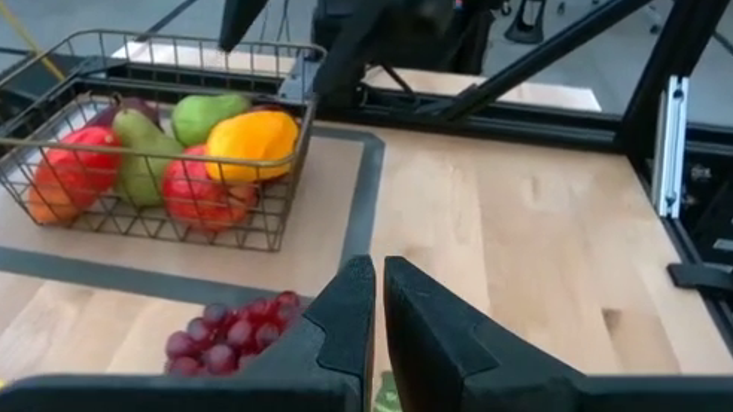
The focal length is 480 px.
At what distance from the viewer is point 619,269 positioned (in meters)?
0.46

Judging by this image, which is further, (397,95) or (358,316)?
(397,95)

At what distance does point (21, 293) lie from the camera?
0.38 m

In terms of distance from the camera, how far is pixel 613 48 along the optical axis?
3.33m

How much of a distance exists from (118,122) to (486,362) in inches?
17.50

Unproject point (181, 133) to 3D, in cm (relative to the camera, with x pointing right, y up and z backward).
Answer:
(-19.1, 7.5, -48.0)

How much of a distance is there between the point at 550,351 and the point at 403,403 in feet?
1.09

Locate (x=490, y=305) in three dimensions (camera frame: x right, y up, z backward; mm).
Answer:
(103, -83, -413)

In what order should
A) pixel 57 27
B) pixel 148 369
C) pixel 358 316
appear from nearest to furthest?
pixel 358 316 < pixel 148 369 < pixel 57 27

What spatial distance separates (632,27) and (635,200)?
376.9 centimetres

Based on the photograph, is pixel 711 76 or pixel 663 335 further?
pixel 711 76

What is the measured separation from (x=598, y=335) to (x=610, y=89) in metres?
2.83

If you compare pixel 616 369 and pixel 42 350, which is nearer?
pixel 42 350

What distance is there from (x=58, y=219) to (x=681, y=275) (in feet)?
1.86

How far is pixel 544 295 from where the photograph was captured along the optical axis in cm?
42.7

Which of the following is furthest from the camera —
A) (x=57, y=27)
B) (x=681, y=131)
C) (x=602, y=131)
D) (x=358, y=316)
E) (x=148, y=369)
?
(x=57, y=27)

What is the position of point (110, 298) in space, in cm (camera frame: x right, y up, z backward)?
(-21.1, -7.6, -38.3)

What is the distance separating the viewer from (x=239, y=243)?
0.44 meters

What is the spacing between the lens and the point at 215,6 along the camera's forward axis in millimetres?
3397

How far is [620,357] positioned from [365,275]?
363 mm

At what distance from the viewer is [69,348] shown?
345mm

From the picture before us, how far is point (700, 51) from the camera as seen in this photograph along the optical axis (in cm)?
52.4

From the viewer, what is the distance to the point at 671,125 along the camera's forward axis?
1.763 ft
